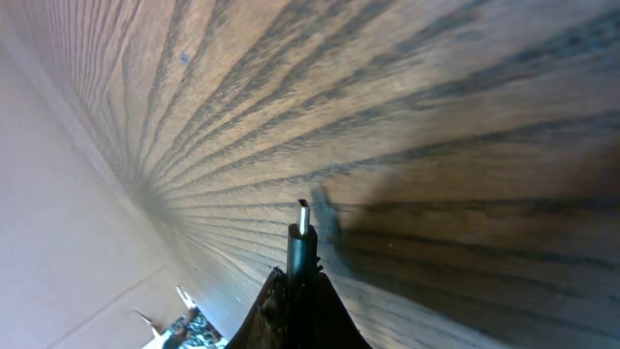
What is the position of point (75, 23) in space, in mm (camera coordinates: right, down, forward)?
(-119, -77, 160)

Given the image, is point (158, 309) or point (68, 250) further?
point (158, 309)

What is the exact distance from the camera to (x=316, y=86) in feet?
0.20

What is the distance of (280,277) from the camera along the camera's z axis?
0.277 ft

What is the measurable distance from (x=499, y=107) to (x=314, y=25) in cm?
3.2

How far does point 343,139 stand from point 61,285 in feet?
2.96

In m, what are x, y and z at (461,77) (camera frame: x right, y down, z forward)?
(0.021, -0.013, 0.042)

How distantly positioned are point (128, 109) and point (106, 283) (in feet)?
2.51

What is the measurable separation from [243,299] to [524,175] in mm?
243

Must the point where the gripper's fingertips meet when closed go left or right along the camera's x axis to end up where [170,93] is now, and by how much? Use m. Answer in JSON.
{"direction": "left", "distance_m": 0.052}

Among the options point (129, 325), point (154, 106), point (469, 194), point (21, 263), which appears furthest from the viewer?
point (129, 325)

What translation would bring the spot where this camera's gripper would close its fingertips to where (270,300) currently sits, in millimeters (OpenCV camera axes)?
(-8, -6, -23)

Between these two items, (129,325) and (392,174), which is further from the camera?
(129,325)

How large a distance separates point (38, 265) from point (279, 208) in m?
0.85

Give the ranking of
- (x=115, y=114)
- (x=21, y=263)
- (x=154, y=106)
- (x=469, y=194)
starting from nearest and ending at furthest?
1. (x=469, y=194)
2. (x=154, y=106)
3. (x=115, y=114)
4. (x=21, y=263)

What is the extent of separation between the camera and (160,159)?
7.50 inches

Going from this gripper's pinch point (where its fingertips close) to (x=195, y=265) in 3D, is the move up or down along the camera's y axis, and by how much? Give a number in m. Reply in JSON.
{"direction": "down", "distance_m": 0.069}

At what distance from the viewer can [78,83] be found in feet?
0.83

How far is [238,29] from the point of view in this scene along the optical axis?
0.07 m

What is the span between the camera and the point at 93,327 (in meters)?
0.74

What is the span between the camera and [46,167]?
70.8 centimetres

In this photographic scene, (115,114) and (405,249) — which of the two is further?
(115,114)

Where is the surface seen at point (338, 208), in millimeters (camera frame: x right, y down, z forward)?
(8, 9, 80)

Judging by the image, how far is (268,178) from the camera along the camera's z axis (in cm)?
9.9

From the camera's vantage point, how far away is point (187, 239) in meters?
0.29

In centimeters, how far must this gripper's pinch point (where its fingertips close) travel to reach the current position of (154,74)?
9.6

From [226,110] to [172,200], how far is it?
163 mm
